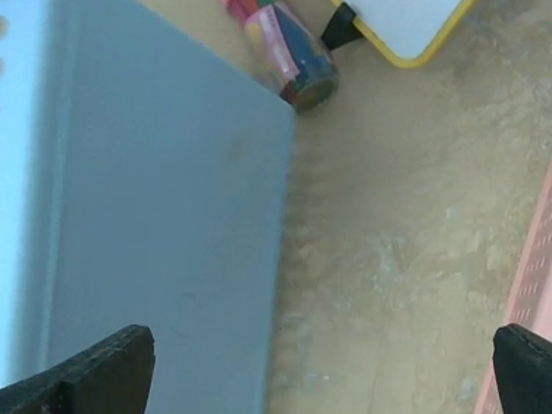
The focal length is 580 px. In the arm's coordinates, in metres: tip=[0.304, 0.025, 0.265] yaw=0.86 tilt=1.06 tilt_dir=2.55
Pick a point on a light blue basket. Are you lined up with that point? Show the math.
Light blue basket: at (71, 181)
Going straight down, the gripper lands at: (406, 353)
Gap right in the picture ~ -0.101 m
Gap up in the picture ~ 0.059 m
Picture right, in the arm's axes = (cos(yaw), sin(yaw)) = (cos(0.86), sin(0.86)) = (0.652, 0.758)
Picture up, in the arm's axes = (-sin(yaw), cos(yaw)) = (-0.758, 0.652)
Move = gap right * picture right + gap up * picture up = -0.101 * (0.652, 0.758) + 0.059 * (-0.758, 0.652) = (-0.111, -0.038) m
Target = tip + move = (0.304, 0.025) + (-0.111, -0.038) = (0.193, -0.013) m
Distance to move = sqrt((-0.111)**2 + (-0.038)**2) = 0.117 m
Lined up (within 0.02 m)? 0.117 >= 0.02, so no
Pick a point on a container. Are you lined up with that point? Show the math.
Container: at (295, 66)
Going straight down, the gripper lands at: (406, 353)
Gap right in the picture ~ -0.062 m
Gap up in the picture ~ 0.185 m
Picture right, in the arm's axes = (cos(yaw), sin(yaw)) = (cos(0.86), sin(0.86)) = (0.652, 0.758)
Picture up, in the arm's axes = (-sin(yaw), cos(yaw)) = (-0.758, 0.652)
Move = gap right * picture right + gap up * picture up = -0.062 * (0.652, 0.758) + 0.185 * (-0.758, 0.652) = (-0.181, 0.074) m
Target = tip + move = (0.304, 0.025) + (-0.181, 0.074) = (0.123, 0.099) m
Distance to move = sqrt((-0.181)**2 + 0.074**2) = 0.196 m
Lined up (within 0.02 m)? 0.196 >= 0.02, so no
